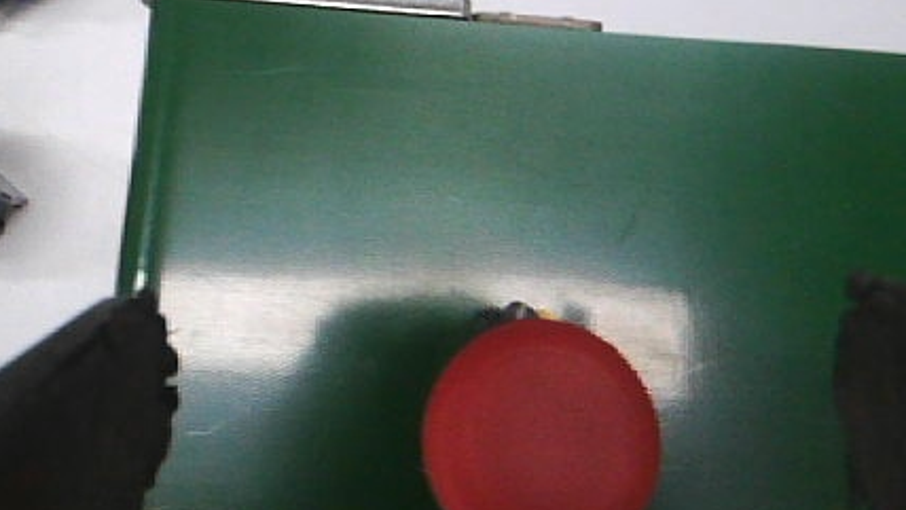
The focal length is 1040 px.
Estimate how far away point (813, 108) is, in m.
0.255
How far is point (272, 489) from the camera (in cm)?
23.0
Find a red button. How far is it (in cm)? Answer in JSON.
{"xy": [538, 415], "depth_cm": 17.3}
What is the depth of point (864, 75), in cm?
25.7
